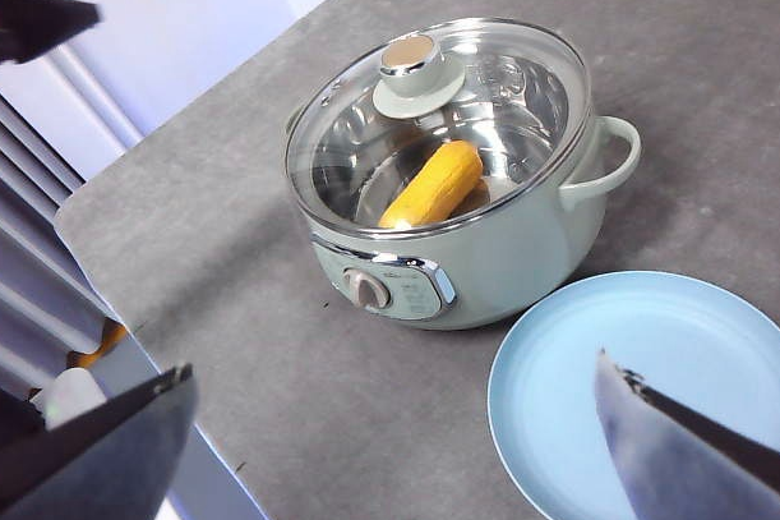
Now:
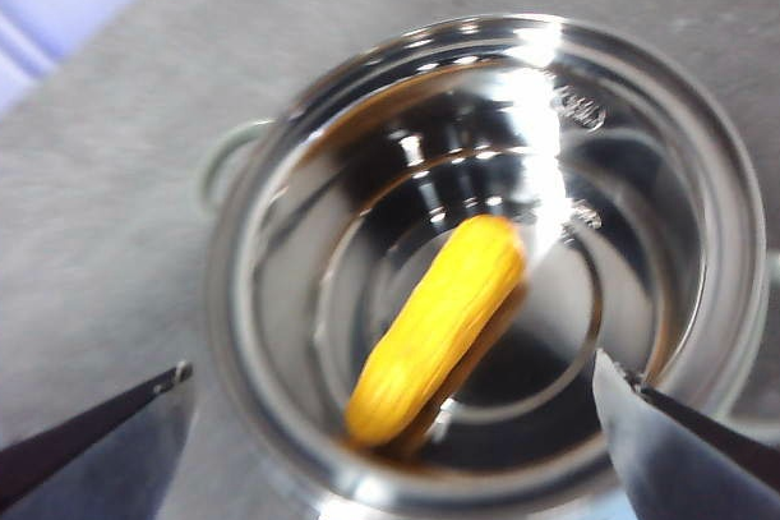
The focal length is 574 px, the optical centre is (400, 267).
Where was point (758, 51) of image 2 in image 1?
[650, 66]
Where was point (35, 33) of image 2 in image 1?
[145, 129]
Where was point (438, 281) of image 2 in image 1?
[427, 171]
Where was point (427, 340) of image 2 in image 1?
[419, 199]
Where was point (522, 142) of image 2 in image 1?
[481, 101]
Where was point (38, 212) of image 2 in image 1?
[165, 200]
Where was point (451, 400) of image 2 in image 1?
hidden
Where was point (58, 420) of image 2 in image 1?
[174, 314]
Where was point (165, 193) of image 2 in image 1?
[254, 181]
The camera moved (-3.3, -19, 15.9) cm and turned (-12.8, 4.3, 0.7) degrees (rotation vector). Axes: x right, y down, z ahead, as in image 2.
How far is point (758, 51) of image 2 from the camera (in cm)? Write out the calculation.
In image 1: (650, 66)
Lens distortion: small
Corrected for the turn = (650, 66) rotated by (12.8, -4.3, -0.7) degrees = (621, -87)
Shift in y = -87 - 51 = -138 px
Pixels from centre = -87 - 267 = -354 px
Depth = (focal length * move down - pixels from centre * move ahead) / shift = (574 * (-19) - (-354) * 15.9) / (-138) = (-10906 - (-5628.6)) / (-138) = -5277.4 / (-138) = 38.2 cm
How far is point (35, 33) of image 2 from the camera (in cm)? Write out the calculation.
In image 1: (145, 129)
Lens distortion: small
Corrected for the turn = (145, 129) rotated by (12.8, -4.3, -0.7) degrees = (64, -22)
Shift in y = -22 - 33 = -55 px
Pixels from centre = -22 - 267 = -289 px
Depth = (focal length * move down - pixels from centre * move ahead) / shift = (574 * (-19) - (-289) * 15.9) / (-55) = (-10906 - (-4595.1)) / (-55) = -6310.9 / (-55) = 114.7 cm
